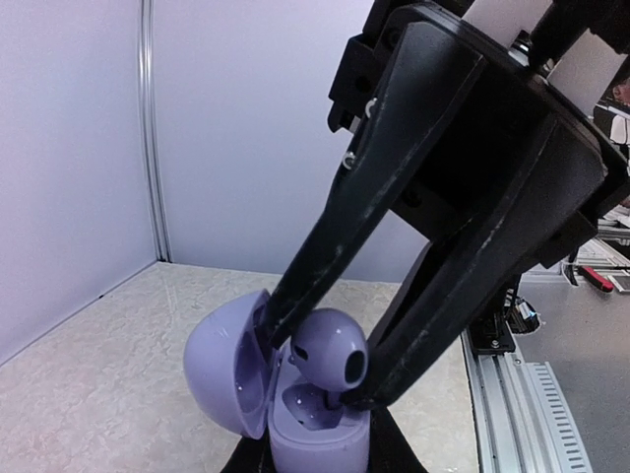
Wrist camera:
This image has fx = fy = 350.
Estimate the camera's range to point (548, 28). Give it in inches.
2.5
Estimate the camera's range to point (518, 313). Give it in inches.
20.9
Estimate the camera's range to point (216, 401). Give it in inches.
2.4
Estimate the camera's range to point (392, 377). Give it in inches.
2.2
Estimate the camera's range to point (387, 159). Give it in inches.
2.5
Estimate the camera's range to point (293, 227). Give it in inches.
31.6
